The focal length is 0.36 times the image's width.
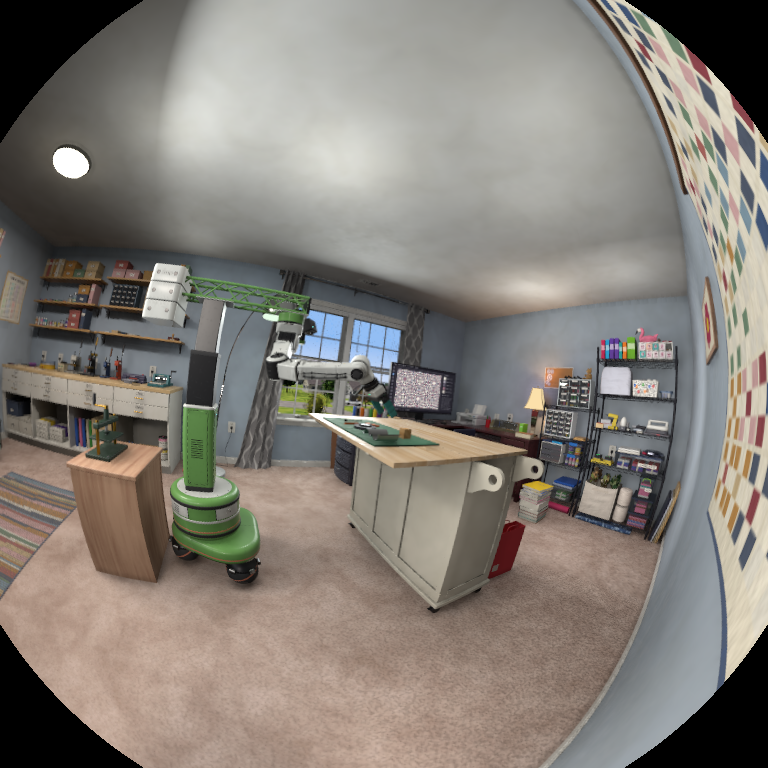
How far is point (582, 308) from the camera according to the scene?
2.69m

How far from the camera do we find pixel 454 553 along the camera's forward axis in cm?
103.5

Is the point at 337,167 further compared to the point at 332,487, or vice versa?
the point at 332,487

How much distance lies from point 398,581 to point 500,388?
3160mm

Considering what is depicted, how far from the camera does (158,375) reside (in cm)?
219.1

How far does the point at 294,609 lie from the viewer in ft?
3.15

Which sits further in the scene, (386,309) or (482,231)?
(386,309)

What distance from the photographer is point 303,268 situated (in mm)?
2992

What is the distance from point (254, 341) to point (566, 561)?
374.0 centimetres

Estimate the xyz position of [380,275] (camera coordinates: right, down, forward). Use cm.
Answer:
(-4.1, -127.9, 304.8)

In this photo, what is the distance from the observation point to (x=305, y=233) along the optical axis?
216.3cm

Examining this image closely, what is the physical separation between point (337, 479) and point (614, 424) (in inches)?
121.50

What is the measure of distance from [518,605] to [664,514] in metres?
1.76

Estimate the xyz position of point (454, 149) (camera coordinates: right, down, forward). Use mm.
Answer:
(379, -1260, 1051)

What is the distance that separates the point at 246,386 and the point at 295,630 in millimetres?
2656

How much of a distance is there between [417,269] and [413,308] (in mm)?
1132

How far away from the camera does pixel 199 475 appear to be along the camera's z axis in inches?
42.08

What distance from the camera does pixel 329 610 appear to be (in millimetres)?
1005

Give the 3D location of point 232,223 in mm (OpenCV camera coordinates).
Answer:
(-1374, -1456, 1913)

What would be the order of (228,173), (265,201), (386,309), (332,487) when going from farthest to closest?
(386,309) → (332,487) → (265,201) → (228,173)

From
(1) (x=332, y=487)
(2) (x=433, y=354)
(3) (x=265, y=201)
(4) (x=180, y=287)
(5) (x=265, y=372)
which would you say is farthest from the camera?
(2) (x=433, y=354)

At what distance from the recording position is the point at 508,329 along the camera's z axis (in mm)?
3741

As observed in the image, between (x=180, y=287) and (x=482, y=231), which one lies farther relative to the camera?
(x=482, y=231)
